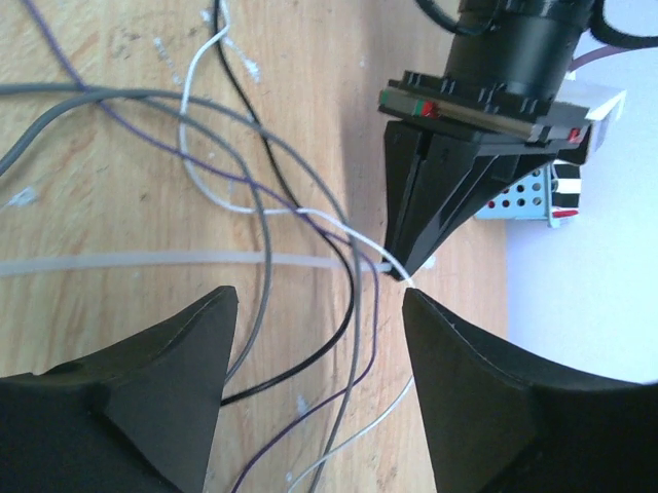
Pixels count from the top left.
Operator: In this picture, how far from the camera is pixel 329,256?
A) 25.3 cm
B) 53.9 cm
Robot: A
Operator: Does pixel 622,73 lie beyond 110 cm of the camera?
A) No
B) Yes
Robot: A
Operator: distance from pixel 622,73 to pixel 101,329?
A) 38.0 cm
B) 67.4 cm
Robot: B
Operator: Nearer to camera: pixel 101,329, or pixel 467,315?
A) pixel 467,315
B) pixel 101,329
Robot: B
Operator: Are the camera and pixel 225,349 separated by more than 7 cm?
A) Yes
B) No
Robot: A
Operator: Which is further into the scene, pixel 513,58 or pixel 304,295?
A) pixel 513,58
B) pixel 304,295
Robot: B
